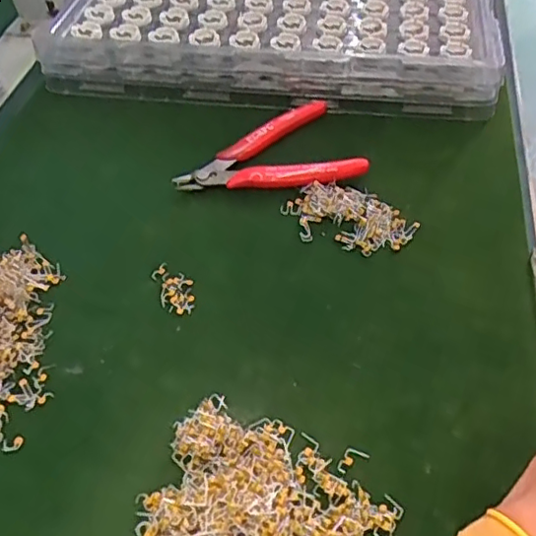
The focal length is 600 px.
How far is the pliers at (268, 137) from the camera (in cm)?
42.1
